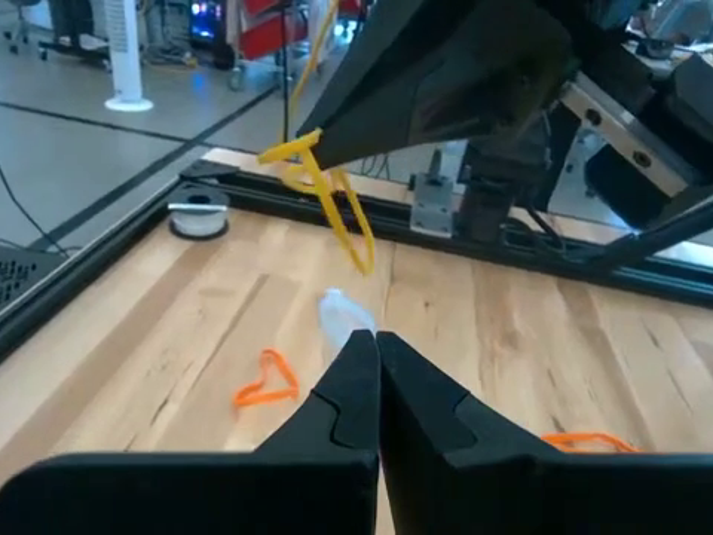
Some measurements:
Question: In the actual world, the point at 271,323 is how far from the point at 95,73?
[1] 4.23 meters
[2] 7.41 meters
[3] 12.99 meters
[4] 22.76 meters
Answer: [1] 4.23 meters

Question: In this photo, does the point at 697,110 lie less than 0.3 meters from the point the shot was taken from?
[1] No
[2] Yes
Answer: [2] Yes

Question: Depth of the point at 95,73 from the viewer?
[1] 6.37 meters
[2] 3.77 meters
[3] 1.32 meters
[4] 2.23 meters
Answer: [2] 3.77 meters

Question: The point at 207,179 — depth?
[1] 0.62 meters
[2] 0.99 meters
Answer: [1] 0.62 meters

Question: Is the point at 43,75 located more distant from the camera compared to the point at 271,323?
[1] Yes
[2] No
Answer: [1] Yes

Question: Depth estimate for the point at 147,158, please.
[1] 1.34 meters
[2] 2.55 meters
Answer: [2] 2.55 meters

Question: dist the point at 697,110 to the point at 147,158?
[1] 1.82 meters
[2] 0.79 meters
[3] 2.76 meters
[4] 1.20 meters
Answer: [3] 2.76 meters

